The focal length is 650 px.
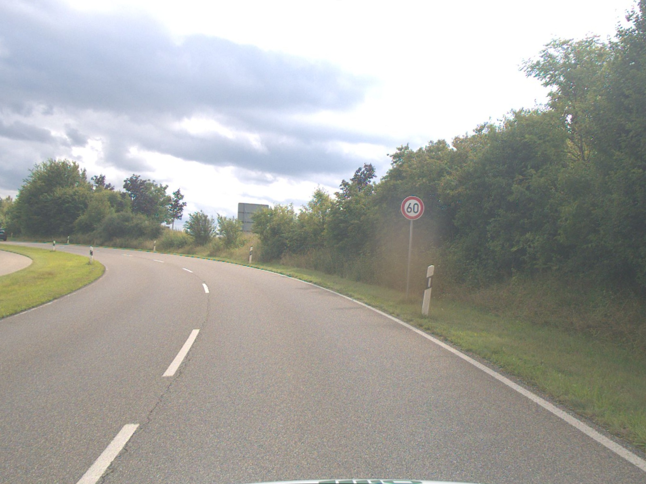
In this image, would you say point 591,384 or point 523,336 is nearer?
point 591,384

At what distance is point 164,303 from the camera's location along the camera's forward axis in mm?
16033

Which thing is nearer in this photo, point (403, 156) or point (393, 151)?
point (403, 156)

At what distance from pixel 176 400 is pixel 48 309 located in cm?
957

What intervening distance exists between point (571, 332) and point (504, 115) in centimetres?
775

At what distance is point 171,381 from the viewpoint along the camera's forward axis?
283 inches

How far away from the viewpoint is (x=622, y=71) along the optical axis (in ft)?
37.5

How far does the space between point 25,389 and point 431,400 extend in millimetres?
4169

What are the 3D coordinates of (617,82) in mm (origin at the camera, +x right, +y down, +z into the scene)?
(5549, -2867, 12169)

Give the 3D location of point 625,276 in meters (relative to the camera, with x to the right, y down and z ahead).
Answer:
(5.97, 0.65, 12.77)

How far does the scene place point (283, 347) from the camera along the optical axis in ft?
31.0

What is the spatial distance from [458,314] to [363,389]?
7626 mm

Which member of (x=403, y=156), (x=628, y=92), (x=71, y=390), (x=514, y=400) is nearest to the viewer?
(x=514, y=400)

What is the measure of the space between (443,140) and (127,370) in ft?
57.9

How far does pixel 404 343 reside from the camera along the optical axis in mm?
9806

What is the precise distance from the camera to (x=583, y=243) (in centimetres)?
1452

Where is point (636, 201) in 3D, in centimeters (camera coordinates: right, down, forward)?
(525, -65, 1083)

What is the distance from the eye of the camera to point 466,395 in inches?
254

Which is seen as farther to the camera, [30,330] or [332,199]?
[332,199]

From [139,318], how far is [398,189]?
13.4 m

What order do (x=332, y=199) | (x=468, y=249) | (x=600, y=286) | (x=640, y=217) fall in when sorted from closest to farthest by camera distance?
(x=640, y=217) < (x=600, y=286) < (x=468, y=249) < (x=332, y=199)

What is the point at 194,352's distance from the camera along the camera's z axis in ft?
29.4

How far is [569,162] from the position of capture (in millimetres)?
17157
